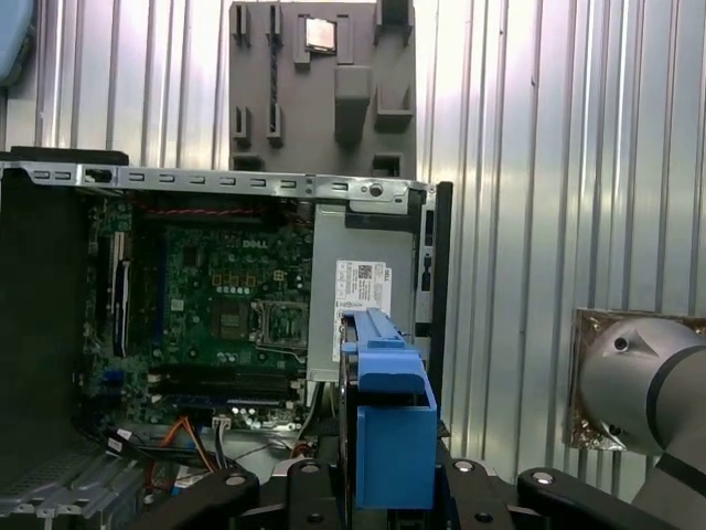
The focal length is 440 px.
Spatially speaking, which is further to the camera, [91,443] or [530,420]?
[530,420]

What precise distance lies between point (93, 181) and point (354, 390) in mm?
291

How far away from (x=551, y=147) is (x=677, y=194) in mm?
161

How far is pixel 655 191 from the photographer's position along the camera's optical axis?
0.507 metres

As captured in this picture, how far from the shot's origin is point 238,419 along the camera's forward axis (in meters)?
0.467

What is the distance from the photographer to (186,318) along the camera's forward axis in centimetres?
47.3

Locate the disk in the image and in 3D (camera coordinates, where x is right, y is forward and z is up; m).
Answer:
[389,425], at (0.010, 0.111, -0.040)

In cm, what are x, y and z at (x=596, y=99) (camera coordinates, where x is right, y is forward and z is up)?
(28.6, 50.5, 19.8)

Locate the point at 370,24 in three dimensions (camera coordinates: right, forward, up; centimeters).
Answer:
(2.2, 48.7, 27.4)

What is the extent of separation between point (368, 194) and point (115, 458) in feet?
1.171

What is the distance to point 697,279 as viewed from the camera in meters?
0.508

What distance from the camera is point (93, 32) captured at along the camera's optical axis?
1.600ft

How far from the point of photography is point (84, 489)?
0.363m

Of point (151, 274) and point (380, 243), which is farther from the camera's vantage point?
point (151, 274)

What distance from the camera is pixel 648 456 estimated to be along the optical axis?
508 mm

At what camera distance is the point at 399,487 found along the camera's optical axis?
0.111m

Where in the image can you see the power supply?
(359, 305)

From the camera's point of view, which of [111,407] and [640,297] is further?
[640,297]

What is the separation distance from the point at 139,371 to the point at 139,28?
0.383m
